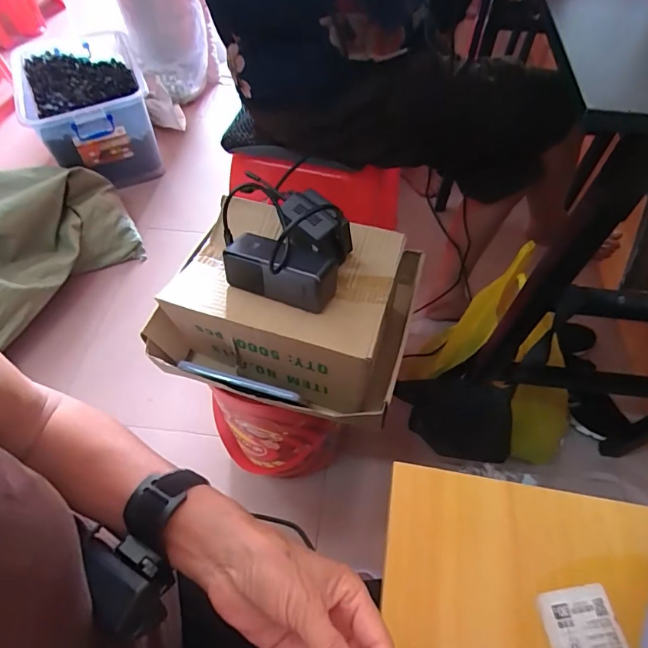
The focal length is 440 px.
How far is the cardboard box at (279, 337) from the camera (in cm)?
60.0
